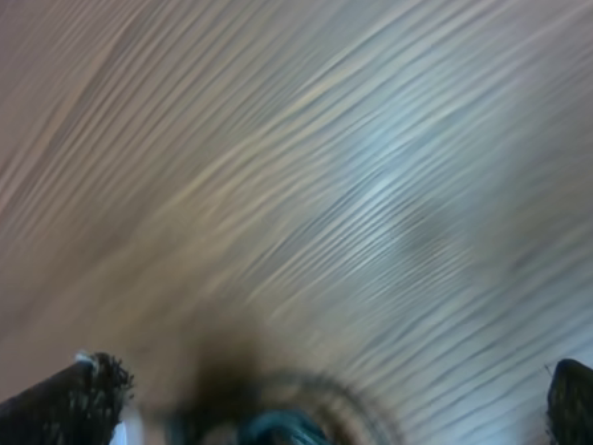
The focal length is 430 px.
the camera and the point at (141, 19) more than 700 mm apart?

Nope.

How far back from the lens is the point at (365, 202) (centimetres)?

Approx. 27.5 cm.

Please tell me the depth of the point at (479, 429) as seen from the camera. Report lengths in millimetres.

Approx. 266 mm.

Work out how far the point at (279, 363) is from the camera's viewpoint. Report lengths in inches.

Approx. 12.4 in.

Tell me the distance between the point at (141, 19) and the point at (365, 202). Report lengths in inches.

Approx. 8.2 in.

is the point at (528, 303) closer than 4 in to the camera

Nope.

